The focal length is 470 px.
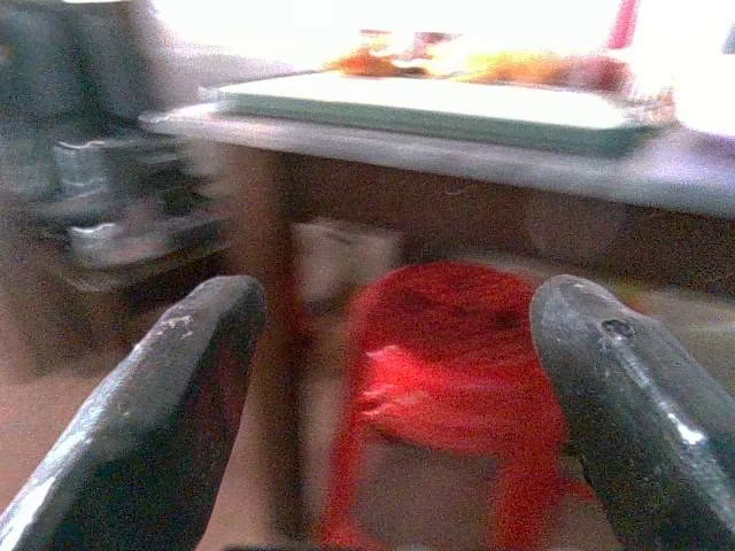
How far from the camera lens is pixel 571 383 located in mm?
83

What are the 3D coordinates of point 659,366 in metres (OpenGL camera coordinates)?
(0.041, -0.013, -0.066)

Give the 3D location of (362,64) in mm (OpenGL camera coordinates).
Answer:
(-12, 254, -556)

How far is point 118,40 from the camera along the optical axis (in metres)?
0.947

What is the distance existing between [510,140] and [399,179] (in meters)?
0.090

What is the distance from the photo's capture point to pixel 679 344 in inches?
2.75

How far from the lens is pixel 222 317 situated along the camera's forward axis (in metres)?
0.076

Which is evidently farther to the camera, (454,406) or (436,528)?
(436,528)

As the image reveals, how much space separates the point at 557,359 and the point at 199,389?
2.54 inches

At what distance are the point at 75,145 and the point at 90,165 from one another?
3.8 cm

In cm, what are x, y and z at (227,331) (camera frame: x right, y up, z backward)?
(-2.4, -0.9, -7.7)

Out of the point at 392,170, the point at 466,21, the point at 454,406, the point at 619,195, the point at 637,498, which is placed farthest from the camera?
the point at 466,21

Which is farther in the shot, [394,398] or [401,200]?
[394,398]

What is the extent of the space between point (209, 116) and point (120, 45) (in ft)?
2.427

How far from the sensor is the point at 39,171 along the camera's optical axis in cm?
83.7

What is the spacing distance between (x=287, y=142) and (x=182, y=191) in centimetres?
59.8

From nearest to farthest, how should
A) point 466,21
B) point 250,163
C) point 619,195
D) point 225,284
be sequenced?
point 225,284 → point 619,195 → point 250,163 → point 466,21

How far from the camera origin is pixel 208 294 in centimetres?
8.5

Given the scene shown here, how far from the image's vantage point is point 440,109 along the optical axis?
36.6 centimetres

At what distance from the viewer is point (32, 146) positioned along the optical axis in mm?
832

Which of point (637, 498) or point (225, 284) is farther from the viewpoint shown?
point (225, 284)

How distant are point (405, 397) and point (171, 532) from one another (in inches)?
19.21

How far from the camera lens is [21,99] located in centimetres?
82.2
